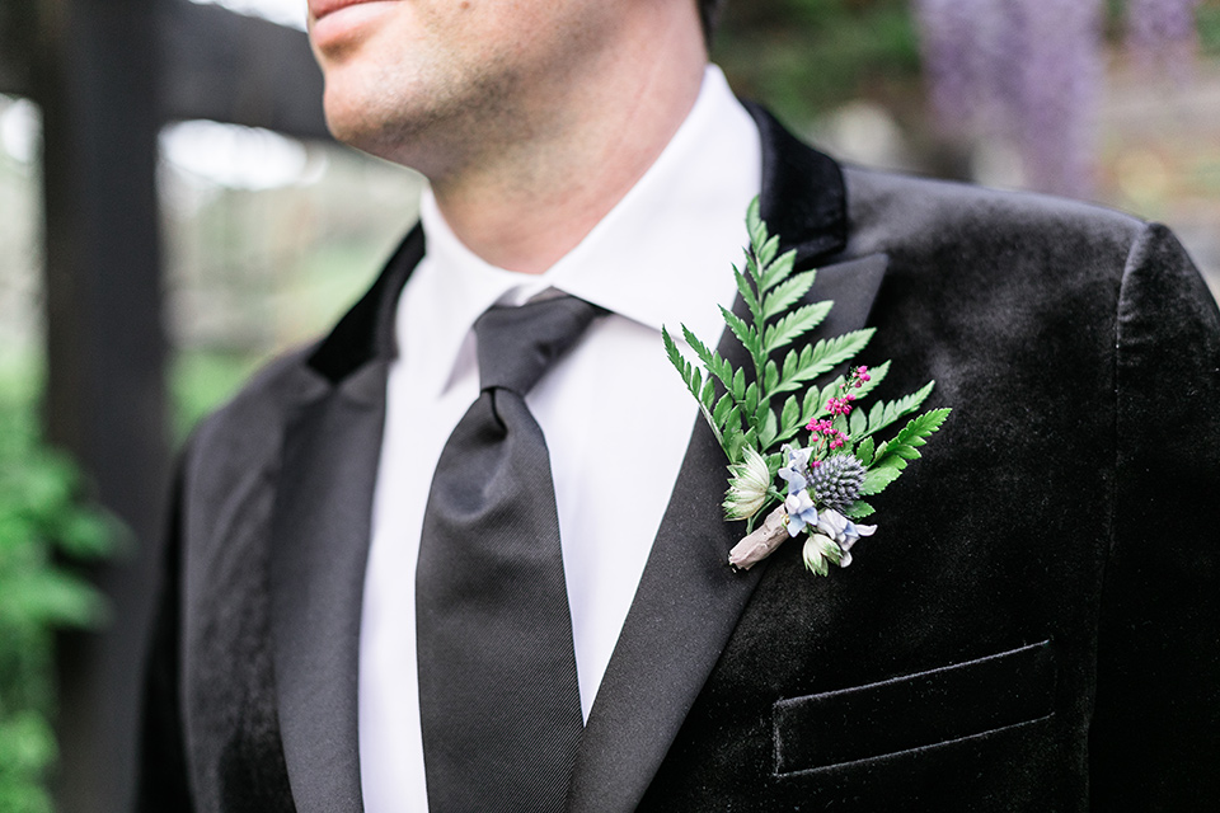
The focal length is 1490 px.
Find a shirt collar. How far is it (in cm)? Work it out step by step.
Pixel: (623, 248)
Endpoints: (399, 334), (760, 179)
Apparent size = √((760 - 399)² + (334 - 179)²) = 393 px
Physical size ≈ 14.4 cm
Depth = focal length · physical size / apparent size = 1490 · 14.4 / 393 = 54.6 cm
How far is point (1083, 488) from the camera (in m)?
0.486
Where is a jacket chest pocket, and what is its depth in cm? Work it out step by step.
Pixel: (914, 709)
Endpoints: (774, 745), (1054, 676)
Apparent size = √((1054 - 774)² + (745 - 676)²) = 288 px
Physical size ≈ 9.2 cm
Depth = focal length · physical size / apparent size = 1490 · 9.2 / 288 = 47.6 cm
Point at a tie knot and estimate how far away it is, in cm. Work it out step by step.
Pixel: (528, 339)
Endpoints: (479, 370), (589, 302)
Apparent size = √((589 - 479)² + (370 - 302)²) = 129 px
Physical size ≈ 4.6 cm
Depth = focal length · physical size / apparent size = 1490 · 4.6 / 129 = 53.1 cm
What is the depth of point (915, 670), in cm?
47.7
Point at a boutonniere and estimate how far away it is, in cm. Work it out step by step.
Pixel: (793, 409)
Endpoints: (750, 203), (839, 564)
Apparent size = √((839 - 750)² + (564 - 203)²) = 372 px
Physical size ≈ 11.9 cm
Depth = focal length · physical size / apparent size = 1490 · 11.9 / 372 = 47.7 cm
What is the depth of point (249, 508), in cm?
60.0
